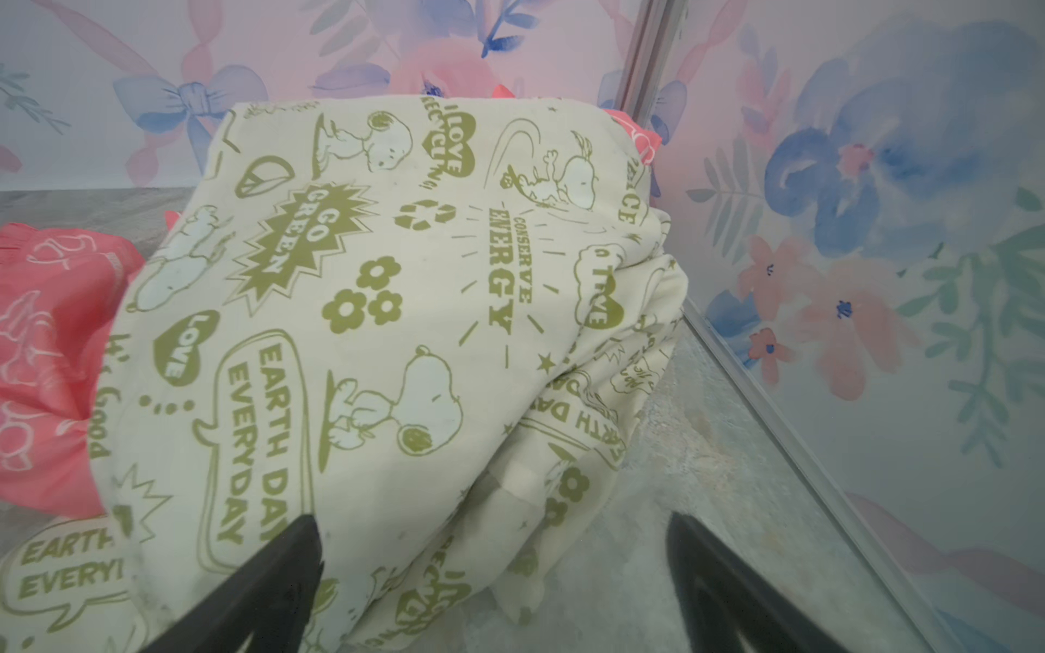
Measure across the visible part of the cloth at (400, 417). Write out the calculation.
Physical span ~ 23.6 cm
Edges: (126, 293), (599, 507)
Apparent span = sqrt((599 - 126)**2 + (507 - 293)**2) = 519 px
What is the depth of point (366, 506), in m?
0.13
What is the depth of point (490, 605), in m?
0.18
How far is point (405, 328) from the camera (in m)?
0.14
